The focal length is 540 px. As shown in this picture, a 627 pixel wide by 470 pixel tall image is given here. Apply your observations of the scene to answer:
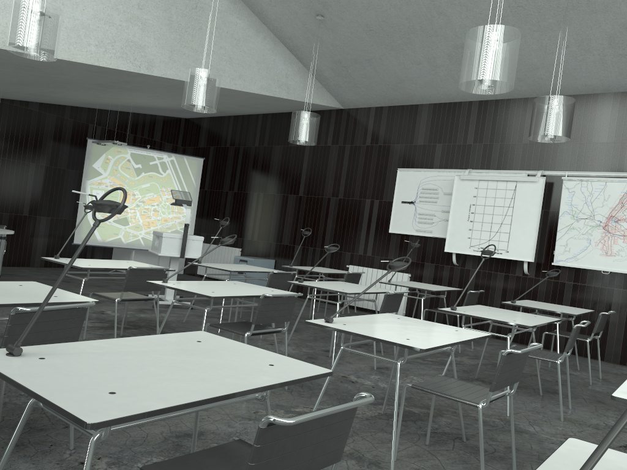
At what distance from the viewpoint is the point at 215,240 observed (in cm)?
1062

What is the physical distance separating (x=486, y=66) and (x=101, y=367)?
3.04m

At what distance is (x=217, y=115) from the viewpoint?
427 inches

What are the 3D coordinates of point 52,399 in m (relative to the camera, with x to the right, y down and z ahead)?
(-0.62, 0.39, 1.29)

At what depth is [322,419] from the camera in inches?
55.4

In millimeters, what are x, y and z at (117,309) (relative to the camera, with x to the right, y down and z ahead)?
(-2232, 856, 6196)

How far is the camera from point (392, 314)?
11.5ft

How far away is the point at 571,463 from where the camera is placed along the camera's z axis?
1.27 metres

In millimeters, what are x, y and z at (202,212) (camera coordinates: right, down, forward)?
(-2222, -449, 10915)

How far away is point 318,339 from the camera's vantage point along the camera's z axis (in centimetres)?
582

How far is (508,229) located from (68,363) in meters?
6.33

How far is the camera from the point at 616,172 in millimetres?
6514

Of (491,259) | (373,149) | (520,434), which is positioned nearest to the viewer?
(520,434)

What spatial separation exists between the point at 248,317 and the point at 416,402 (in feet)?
10.5

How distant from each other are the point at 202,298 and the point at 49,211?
6612 millimetres

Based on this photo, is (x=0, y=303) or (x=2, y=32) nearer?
(x=0, y=303)

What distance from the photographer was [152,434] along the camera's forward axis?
2.80m

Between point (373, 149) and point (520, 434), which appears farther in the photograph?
point (373, 149)

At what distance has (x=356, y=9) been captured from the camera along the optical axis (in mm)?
6617

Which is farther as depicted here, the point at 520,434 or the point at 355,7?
the point at 355,7

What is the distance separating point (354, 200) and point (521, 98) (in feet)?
9.47

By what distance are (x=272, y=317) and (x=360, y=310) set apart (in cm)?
500

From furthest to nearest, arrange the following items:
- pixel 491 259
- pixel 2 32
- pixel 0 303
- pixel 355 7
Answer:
pixel 491 259
pixel 355 7
pixel 2 32
pixel 0 303
